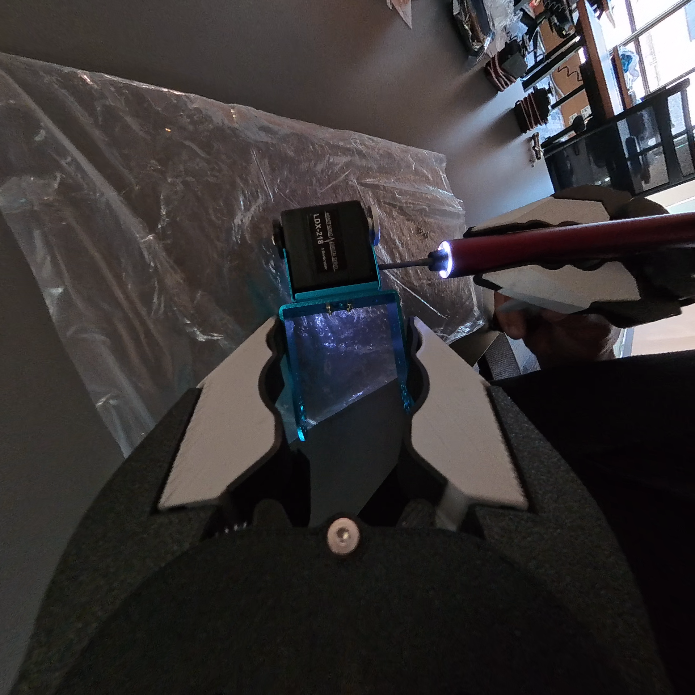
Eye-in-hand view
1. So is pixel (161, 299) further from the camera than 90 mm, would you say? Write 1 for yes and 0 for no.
1
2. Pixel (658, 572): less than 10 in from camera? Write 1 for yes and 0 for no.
1
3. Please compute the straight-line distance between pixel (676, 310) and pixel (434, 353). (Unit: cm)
approximately 17.9 cm
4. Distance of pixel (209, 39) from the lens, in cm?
approximately 15.2 cm
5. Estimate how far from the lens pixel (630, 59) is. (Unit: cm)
approximately 255.0 cm
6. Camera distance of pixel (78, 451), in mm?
approximately 101 mm
